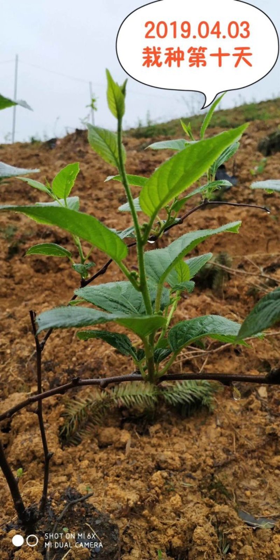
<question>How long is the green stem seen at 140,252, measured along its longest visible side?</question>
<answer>20.6 centimeters</answer>
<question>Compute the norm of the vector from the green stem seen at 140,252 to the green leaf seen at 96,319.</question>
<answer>6.1 centimeters</answer>
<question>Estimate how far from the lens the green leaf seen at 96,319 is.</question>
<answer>35.5 centimeters</answer>
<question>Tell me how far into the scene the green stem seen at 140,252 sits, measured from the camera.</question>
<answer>37.5 centimeters</answer>
